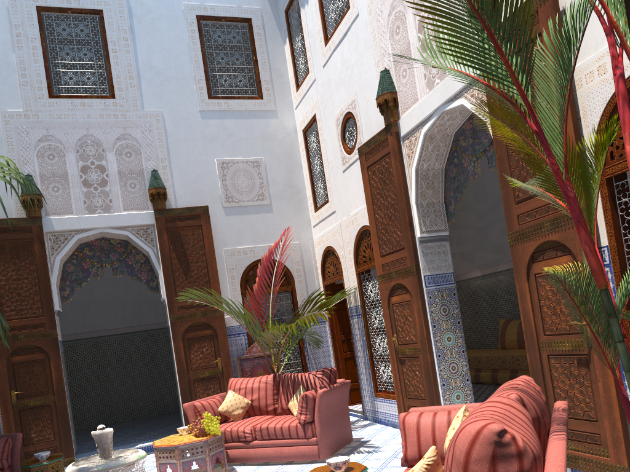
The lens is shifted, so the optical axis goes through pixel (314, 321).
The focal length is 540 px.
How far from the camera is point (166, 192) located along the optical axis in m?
5.76

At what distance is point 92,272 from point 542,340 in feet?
15.3

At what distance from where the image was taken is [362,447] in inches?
175

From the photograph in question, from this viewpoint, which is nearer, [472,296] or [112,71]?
[112,71]

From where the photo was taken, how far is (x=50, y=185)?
17.9ft

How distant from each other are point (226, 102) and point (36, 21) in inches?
80.1

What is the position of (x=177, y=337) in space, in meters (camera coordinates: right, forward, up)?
(-1.45, 5.70, -0.18)

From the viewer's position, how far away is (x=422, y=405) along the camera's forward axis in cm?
434

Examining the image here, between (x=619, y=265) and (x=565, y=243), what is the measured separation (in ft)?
0.96

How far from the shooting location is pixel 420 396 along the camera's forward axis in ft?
14.3

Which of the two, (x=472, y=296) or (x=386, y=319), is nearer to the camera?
(x=386, y=319)

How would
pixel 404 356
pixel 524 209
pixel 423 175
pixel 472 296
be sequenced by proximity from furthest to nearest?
pixel 472 296 > pixel 404 356 > pixel 423 175 > pixel 524 209

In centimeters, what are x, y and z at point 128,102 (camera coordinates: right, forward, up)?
(-200, 578, 235)

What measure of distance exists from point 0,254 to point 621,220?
520 centimetres

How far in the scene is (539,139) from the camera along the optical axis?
171 cm

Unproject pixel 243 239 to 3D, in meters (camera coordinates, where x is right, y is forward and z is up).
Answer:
(-0.80, 6.09, 0.92)

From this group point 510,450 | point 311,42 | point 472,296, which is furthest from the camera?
point 472,296

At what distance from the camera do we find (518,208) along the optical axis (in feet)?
9.98

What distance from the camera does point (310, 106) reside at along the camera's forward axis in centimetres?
592

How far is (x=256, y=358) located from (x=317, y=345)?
727 mm

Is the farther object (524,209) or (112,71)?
(112,71)

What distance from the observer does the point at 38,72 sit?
5.50m

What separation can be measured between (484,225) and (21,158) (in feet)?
17.7
